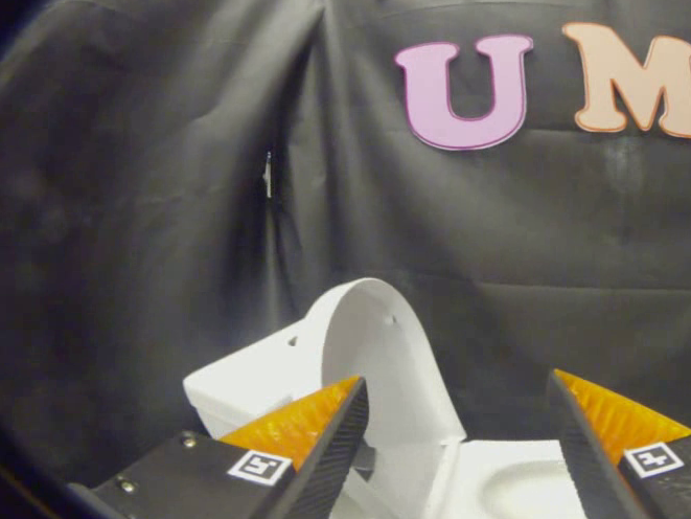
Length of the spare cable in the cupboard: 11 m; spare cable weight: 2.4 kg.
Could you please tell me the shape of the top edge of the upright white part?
A rounded arch

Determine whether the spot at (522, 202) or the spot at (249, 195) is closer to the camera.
The spot at (522, 202)

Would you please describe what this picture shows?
Two gripper fingers with orange and black parts are in front of a white object with a raised, rounded part, with a dark sheet and colourful cut-out letters behind it.

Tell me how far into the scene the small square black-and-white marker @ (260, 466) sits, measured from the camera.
8.1 centimeters

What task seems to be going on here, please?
Possibly handling a white hinged object

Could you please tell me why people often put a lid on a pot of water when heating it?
A lid keeps heat in, so the water boils sooner.

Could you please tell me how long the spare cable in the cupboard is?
The spare cable is 11 m long.

